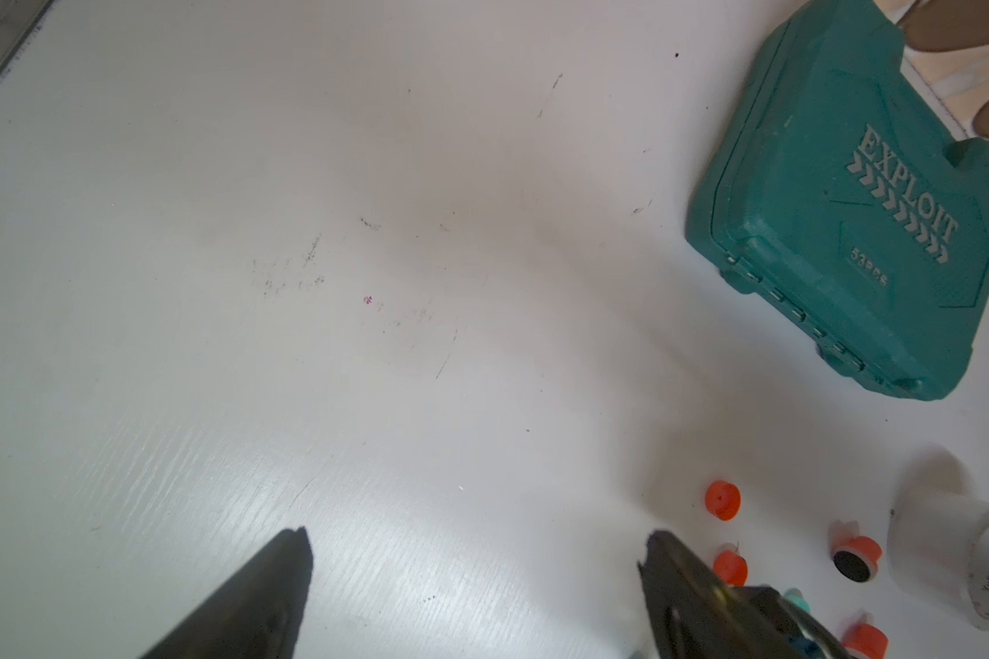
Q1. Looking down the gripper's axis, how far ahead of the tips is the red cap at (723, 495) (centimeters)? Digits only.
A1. 15.0

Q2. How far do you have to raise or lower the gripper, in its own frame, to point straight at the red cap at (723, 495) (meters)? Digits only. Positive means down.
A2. +0.152

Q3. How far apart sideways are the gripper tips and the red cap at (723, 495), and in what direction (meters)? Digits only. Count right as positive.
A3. +0.189

